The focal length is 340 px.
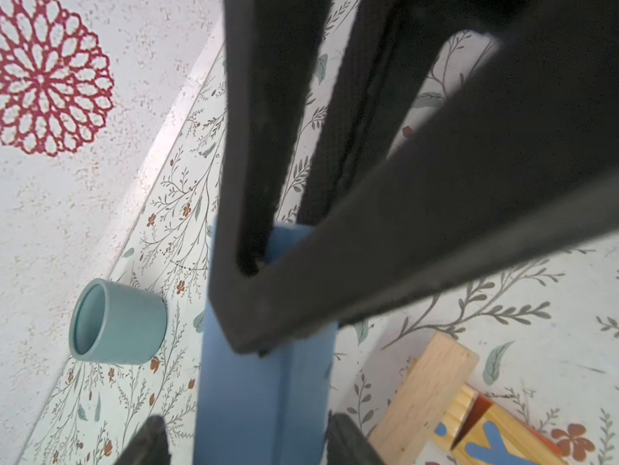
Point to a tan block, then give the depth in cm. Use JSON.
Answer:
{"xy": [422, 401], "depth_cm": 15.3}

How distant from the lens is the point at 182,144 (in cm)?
44.7

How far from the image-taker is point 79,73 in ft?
1.284

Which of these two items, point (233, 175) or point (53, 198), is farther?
point (53, 198)

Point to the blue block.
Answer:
(263, 439)

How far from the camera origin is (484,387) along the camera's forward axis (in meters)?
0.195

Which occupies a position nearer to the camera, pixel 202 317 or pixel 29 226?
pixel 202 317

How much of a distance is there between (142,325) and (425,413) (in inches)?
10.72

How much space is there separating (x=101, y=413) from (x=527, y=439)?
1.344 ft

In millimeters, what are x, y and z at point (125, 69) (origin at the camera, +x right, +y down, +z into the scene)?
(-250, -207, 428)

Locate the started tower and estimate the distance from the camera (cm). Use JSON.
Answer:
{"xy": [450, 413], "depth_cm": 17.2}

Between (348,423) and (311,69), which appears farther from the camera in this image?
(348,423)

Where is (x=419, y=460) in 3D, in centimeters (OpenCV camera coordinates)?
(5.9, 11.8, 19.8)

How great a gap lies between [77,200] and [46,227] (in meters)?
0.054

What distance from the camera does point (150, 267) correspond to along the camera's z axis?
398 millimetres

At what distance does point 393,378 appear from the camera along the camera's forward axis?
0.219 metres

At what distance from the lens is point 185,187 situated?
0.412 metres

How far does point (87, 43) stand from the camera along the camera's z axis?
0.389 m

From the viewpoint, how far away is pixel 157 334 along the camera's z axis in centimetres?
33.4

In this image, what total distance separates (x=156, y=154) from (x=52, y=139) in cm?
13.7
